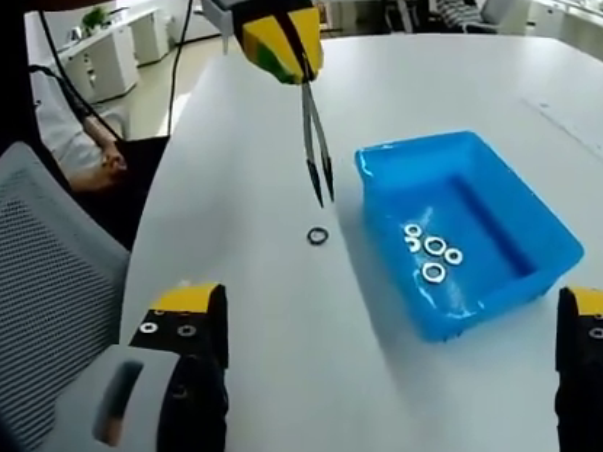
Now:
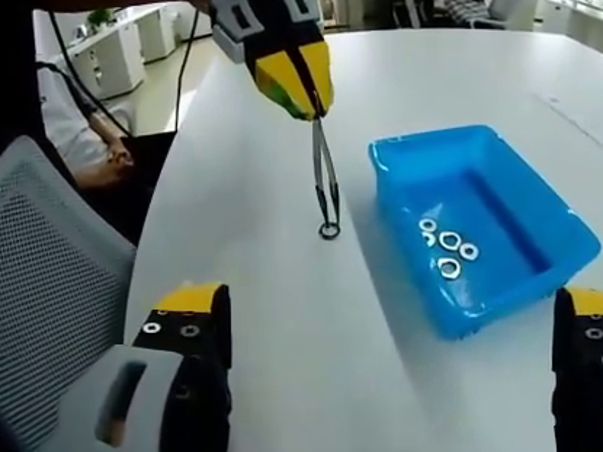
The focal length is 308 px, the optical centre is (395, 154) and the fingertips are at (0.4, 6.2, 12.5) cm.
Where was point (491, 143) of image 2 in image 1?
[478, 149]
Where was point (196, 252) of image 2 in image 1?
[189, 257]
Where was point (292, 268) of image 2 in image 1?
[281, 273]
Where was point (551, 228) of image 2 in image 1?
[535, 234]
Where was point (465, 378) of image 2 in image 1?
[450, 380]
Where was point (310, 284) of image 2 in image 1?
[298, 288]
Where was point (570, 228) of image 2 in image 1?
[553, 234]
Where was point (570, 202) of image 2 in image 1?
[554, 208]
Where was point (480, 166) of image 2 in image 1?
[466, 172]
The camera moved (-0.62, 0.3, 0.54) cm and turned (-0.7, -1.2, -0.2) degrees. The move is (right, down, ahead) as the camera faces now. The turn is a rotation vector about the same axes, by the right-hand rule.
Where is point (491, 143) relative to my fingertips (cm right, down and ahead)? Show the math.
Same point in image 1: (478, 149)
Lens distortion: small
Corrected for the turn = (478, 149) rotated by (0.7, 1.2, 0.2) degrees = (485, 145)
Disparity in x = 485 - 491 = -6 px, too small to triangulate
Depth ≈ 28.3 cm
Right of the camera ≈ 9.2 cm
Down from the camera ≈ -1.1 cm
From the fingertips = (right, down, depth) - fingertips = (9.2, -1.1, 28.3) - (0.4, 6.2, 12.5) = (8.8, -7.3, 15.8) cm
Would the fingertips close on that exact spot? no
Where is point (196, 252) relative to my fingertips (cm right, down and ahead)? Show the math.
Same point in image 1: (189, 257)
Lens distortion: too large to triangulate
Depth ≈ 21.2 cm
Right of the camera ≈ -16.8 cm
Down from the camera ≈ 8.3 cm
From the fingertips = (right, down, depth) - fingertips = (-16.8, 8.3, 21.2) - (0.4, 6.2, 12.5) = (-17.2, 2.1, 8.7) cm
Would the fingertips close on that exact spot? no
